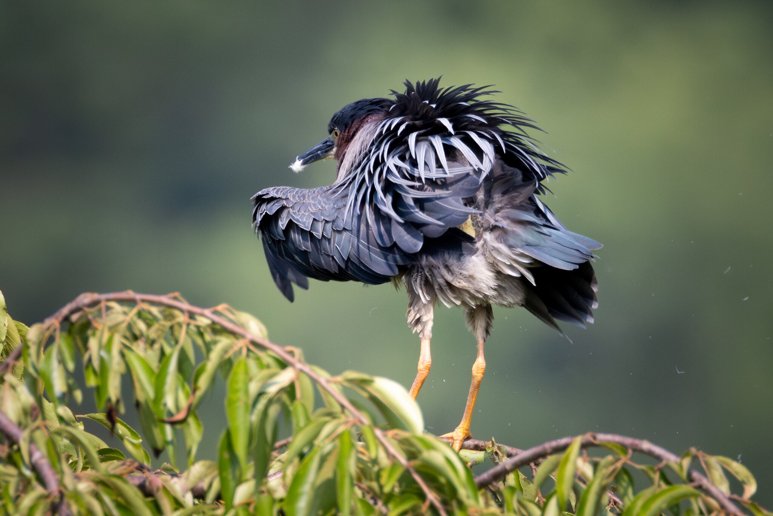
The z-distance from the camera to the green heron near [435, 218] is 0.978 meters.
